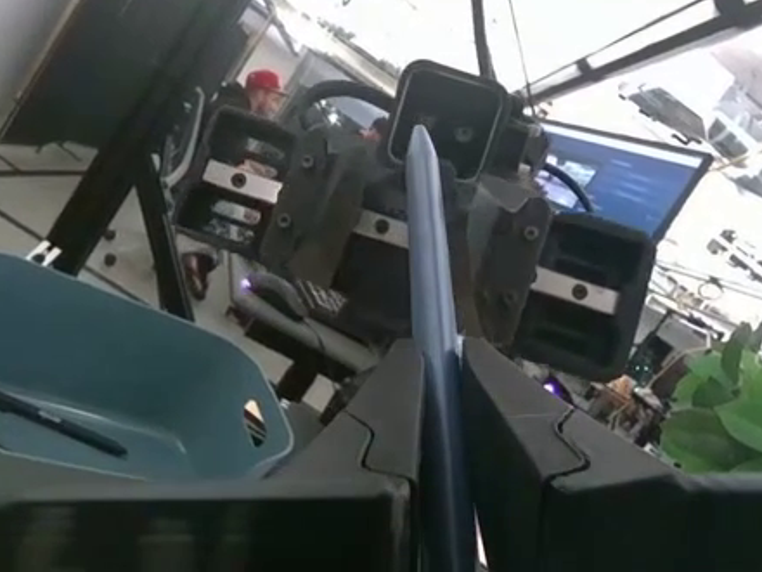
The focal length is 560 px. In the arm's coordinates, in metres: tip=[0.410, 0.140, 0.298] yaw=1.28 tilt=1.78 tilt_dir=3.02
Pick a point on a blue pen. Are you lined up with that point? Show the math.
Blue pen: pixel (426, 278)
Going straight down, the gripper lands at: (438, 358)
Error right in the image ≈ -0.010 m
Error up in the image ≈ 0.009 m
Image right, in the arm's axes = (cos(yaw), sin(yaw)) = (cos(1.28), sin(1.28)) = (0.287, 0.958)
Image up, in the arm's axes = (-sin(yaw), cos(yaw)) = (-0.958, 0.287)
Move = error right × image right + error up × image up = -0.010 × (0.287, 0.958) + 0.009 × (-0.958, 0.287) = (-0.011, -0.007) m
Goal = tip + move = (0.410, 0.140) + (-0.011, -0.007) = (0.399, 0.133) m
Distance to move = √((-0.011)² + (-0.007)²) = 0.013 m
Lined up (within 0.02 m)? 0.013 < 0.02, so yes
